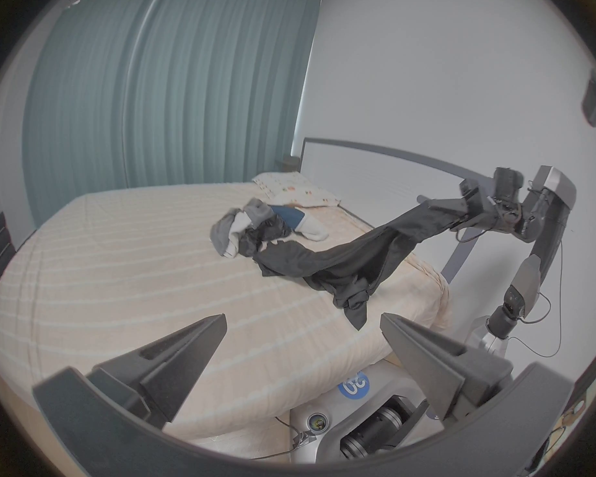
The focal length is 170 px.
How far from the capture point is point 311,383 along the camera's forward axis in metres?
0.27

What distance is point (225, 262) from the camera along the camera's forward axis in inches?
20.08

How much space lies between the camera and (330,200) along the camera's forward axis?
1.10 m

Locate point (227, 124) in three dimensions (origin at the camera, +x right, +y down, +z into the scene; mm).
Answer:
(-677, -1074, 1329)

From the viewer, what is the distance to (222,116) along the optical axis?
127.0 centimetres

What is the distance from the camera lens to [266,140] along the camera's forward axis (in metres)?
1.61

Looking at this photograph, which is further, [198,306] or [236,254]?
[236,254]

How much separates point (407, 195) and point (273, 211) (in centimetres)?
61.8

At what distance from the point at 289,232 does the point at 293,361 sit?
0.51 metres

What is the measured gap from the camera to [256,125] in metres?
1.46

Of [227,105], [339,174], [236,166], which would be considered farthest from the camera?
[236,166]

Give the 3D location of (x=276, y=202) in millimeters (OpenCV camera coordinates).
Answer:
(-125, -210, 977)

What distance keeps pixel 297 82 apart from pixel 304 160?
912 millimetres

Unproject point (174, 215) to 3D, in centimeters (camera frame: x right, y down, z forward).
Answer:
(-60.7, -11.0, 70.8)

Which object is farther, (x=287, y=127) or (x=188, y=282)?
(x=287, y=127)

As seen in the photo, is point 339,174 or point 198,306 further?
point 339,174

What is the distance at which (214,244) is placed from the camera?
1.801ft

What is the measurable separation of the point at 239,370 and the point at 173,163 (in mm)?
1765

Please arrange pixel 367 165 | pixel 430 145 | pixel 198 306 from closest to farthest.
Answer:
1. pixel 198 306
2. pixel 430 145
3. pixel 367 165

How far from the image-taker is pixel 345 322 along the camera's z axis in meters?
0.39

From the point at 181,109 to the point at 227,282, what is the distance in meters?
1.64

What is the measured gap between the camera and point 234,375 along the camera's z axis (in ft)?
0.81

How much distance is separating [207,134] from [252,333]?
5.559 feet
